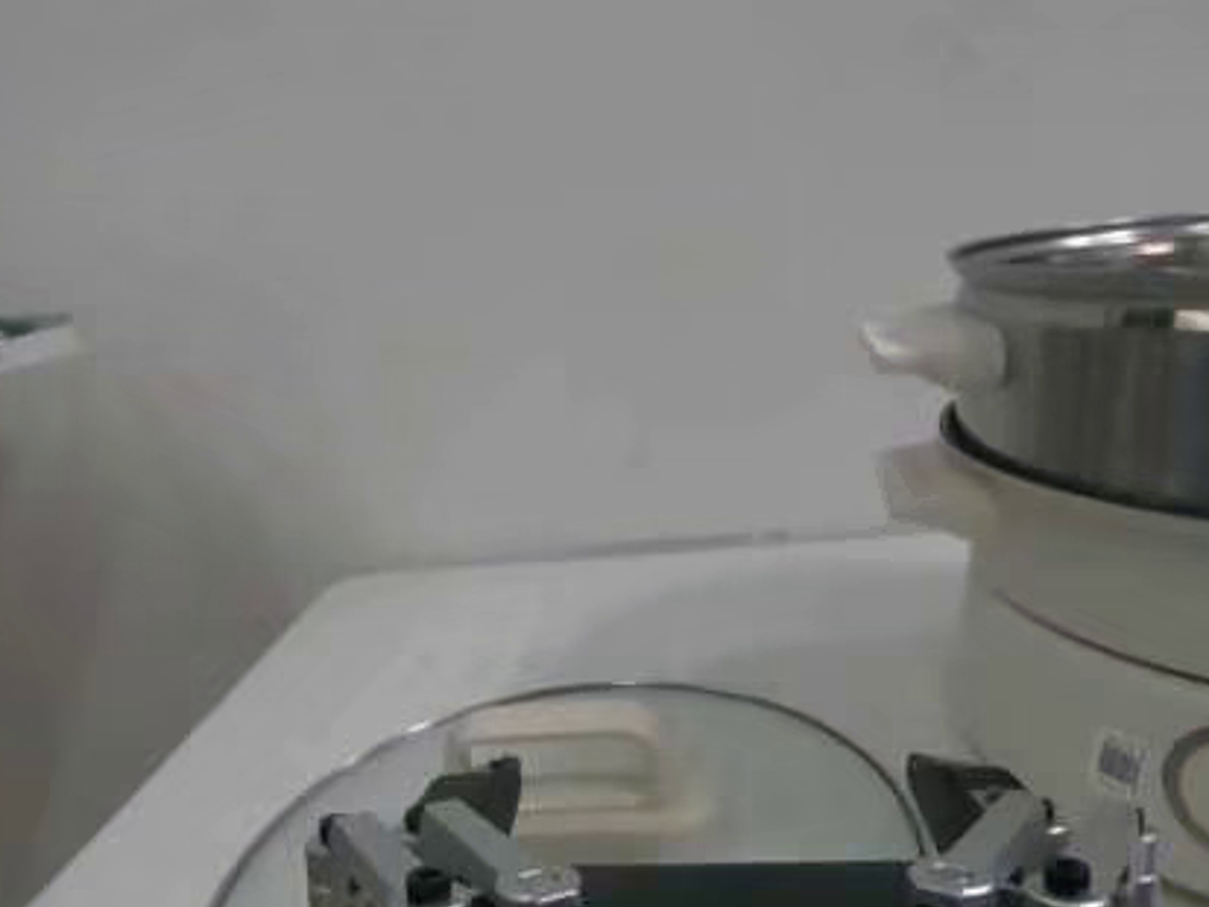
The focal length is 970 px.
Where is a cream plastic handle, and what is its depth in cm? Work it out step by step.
Location: (935, 346)
Opposite edges: (872, 365), (999, 339)
Size in pixels = √((999 - 872)² + (365 - 339)²) = 130 px
Real size ≈ 4.6 cm
Depth = focal length · real size / size in pixels = 970 · 4.6 / 130 = 34.3 cm
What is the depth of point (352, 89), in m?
0.629
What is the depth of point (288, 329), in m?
0.686
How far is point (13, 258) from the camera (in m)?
0.676
